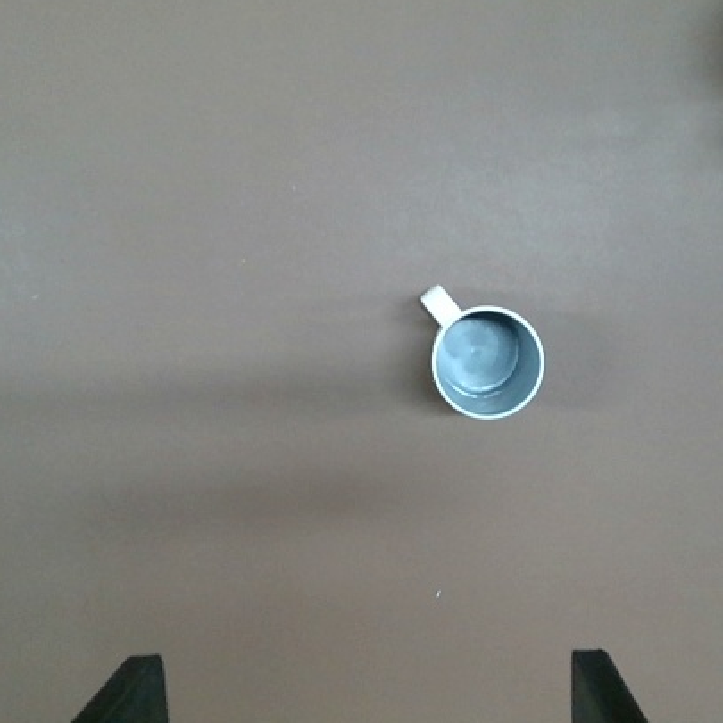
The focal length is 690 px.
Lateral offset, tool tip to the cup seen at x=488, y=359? Right 0.076 m
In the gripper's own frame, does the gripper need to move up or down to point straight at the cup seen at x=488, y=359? Up
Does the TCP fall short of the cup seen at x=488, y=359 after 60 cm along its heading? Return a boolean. False
